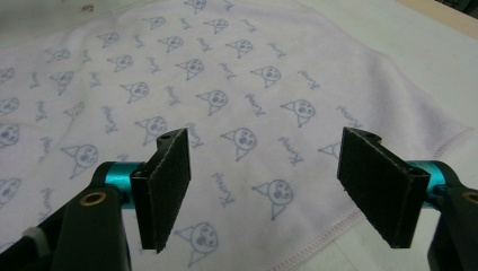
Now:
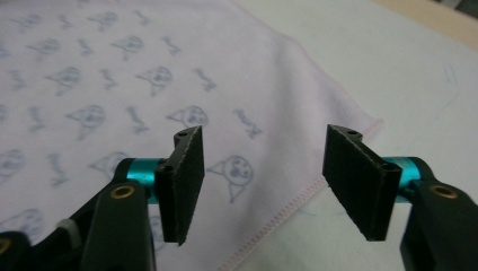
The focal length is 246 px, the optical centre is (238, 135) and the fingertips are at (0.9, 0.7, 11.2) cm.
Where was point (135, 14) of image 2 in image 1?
[243, 21]
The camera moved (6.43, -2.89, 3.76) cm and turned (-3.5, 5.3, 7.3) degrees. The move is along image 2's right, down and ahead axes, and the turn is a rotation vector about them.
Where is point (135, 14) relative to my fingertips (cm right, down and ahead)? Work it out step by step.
In image 1: (243, 21)
Lens distortion: small
Without the rotation = (243, 21) rotated by (3.5, -5.3, -7.3) degrees = (204, 3)
Disparity in x = 204 - 135 = 69 px
Pixels from centre = 204 - 238 = -34 px
Depth = (focal length * move right - pixels from centre * move ahead) / disparity = (246 * 6.43 - (-34) * 3.76) / 69 = (1581.78 - (-127.84)) / 69 = 1709.62 / 69 = 24.8 cm
Right of the camera ~ -10.5 cm
Down from the camera ~ -12.3 cm
From the fingertips = (right, down, depth) - fingertips = (-10.5, -12.3, 24.8) - (0.9, 0.7, 11.2) = (-11.4, -13.0, 13.6) cm
Is that point where the fingertips would close? no
